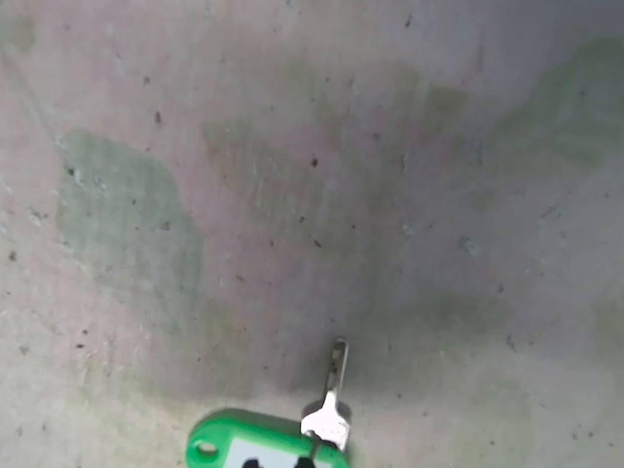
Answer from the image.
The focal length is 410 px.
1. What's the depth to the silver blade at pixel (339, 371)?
11.5 centimetres
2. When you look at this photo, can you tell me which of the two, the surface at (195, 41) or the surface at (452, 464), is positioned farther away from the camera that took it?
the surface at (452, 464)
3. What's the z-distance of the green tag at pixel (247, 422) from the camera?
11.3 centimetres
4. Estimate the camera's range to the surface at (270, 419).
11.5 centimetres
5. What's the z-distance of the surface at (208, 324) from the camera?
10.5 centimetres
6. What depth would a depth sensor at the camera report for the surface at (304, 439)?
11.7 centimetres
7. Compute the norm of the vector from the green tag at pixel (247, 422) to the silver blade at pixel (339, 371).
2.9 centimetres
